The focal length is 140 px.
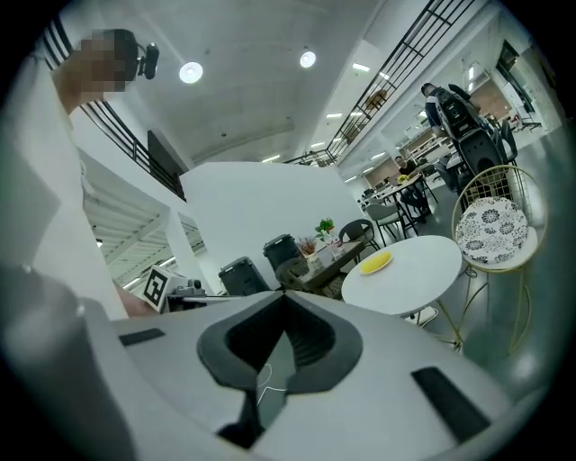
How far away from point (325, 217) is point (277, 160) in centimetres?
563.6

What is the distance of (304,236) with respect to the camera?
10.117 feet

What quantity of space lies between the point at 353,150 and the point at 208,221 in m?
5.411

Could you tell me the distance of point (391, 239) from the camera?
6.860ft

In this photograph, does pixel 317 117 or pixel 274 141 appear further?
pixel 274 141

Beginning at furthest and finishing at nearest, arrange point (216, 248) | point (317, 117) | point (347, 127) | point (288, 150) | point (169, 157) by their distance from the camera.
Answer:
point (288, 150)
point (317, 117)
point (347, 127)
point (169, 157)
point (216, 248)

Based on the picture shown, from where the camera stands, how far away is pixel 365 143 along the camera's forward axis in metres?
3.933

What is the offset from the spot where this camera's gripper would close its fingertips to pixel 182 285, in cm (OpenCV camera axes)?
(-18.3, 5.2, 9.1)

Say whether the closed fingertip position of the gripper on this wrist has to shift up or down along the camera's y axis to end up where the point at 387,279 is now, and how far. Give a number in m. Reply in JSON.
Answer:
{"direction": "down", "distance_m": 0.144}

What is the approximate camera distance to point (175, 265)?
3982mm

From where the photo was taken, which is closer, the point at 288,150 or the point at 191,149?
the point at 191,149

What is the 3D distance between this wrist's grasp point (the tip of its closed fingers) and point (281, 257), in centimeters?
220.6

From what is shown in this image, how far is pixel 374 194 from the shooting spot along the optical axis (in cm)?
676.5

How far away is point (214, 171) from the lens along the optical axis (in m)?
3.035

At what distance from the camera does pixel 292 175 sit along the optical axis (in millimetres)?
3393

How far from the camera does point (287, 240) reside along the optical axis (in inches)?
91.54

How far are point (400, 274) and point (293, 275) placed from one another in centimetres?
94.9

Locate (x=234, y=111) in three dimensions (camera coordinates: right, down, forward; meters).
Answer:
(-2.043, -4.458, 4.084)

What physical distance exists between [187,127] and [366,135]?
6.406 metres

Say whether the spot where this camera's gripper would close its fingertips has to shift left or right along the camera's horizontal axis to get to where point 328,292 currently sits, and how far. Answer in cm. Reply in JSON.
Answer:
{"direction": "right", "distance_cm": 40.2}

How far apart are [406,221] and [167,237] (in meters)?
4.323

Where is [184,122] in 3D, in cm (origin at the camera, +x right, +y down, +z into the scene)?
(-366.6, -376.2, 342.1)

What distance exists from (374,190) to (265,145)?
6.432 m

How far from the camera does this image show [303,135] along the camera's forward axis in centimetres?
635.9

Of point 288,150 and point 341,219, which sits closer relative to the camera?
point 341,219

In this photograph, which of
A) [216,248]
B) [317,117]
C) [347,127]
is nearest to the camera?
[216,248]

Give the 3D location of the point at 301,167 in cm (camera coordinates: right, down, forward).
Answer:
(38.6, -161.6, 351.4)
